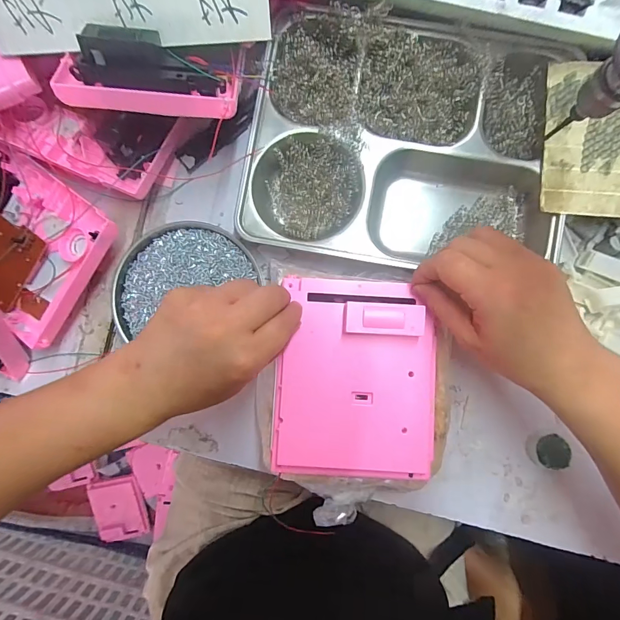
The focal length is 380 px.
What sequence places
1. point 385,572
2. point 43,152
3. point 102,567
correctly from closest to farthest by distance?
point 43,152 → point 385,572 → point 102,567

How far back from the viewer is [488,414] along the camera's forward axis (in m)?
0.35

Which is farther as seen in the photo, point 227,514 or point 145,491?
point 145,491

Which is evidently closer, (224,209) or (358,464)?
(358,464)

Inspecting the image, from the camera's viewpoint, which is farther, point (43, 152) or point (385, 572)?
point (385, 572)

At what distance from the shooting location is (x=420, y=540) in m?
0.41

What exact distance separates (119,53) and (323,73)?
163 millimetres

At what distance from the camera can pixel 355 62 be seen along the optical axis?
0.33 meters

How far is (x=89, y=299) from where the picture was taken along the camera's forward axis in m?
0.36

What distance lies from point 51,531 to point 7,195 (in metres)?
1.03

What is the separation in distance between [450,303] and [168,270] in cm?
24.1

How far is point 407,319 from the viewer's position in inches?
11.29

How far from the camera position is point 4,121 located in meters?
0.33

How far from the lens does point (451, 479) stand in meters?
0.35

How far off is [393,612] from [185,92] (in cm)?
50.4

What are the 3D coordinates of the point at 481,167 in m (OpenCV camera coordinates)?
(0.163, -0.135, 0.355)

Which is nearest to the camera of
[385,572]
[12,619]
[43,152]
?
[43,152]

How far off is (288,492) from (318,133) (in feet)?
1.21

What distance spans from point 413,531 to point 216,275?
348mm

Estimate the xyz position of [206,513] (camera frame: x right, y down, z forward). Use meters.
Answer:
(-0.112, 0.221, 0.408)

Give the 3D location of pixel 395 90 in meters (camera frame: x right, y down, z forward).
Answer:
(0.077, -0.196, 0.336)

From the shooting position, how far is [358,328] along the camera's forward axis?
0.946 feet

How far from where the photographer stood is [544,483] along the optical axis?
0.35 meters
